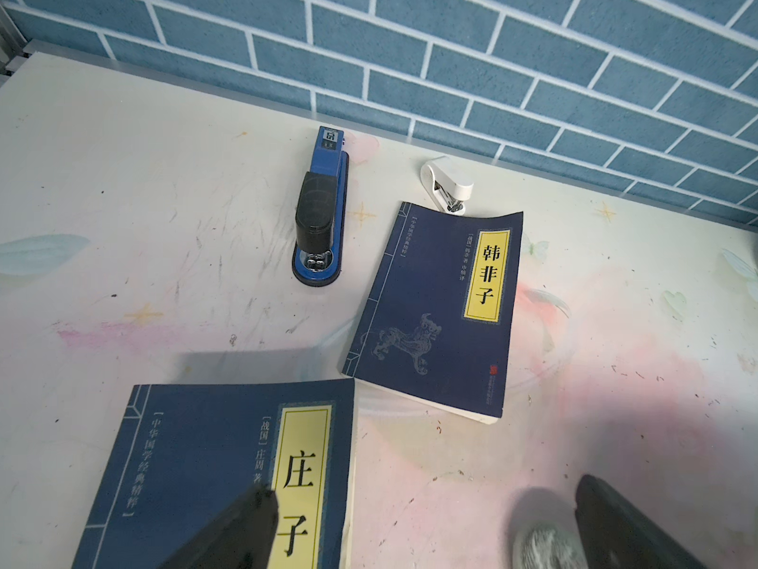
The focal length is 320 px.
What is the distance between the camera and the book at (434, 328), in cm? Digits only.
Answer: 28
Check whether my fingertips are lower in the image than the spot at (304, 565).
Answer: no
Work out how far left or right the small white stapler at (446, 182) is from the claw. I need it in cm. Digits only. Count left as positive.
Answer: -2
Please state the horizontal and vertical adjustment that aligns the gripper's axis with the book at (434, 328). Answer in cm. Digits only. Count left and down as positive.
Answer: (-1, 6)
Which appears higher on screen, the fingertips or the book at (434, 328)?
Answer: the book at (434, 328)
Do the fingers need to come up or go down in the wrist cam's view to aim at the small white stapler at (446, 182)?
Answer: up
